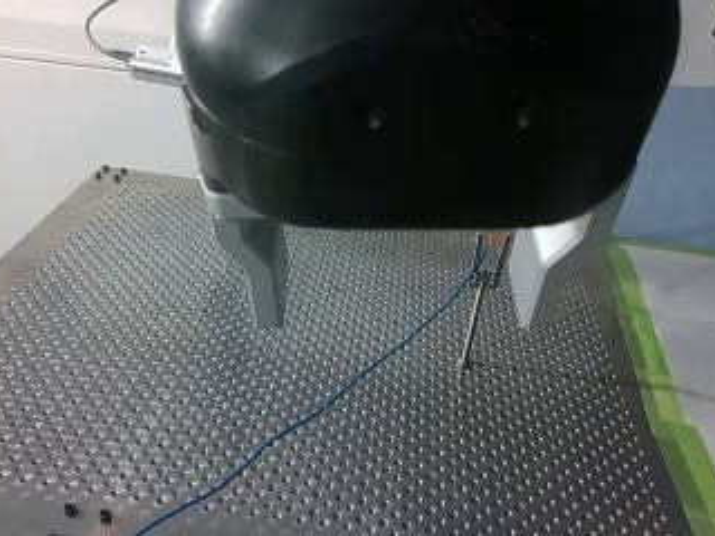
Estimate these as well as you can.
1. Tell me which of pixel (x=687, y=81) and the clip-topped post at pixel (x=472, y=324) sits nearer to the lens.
The clip-topped post at pixel (x=472, y=324).
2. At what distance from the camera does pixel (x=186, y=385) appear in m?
0.696 m.
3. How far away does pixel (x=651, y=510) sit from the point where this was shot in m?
0.617 m.
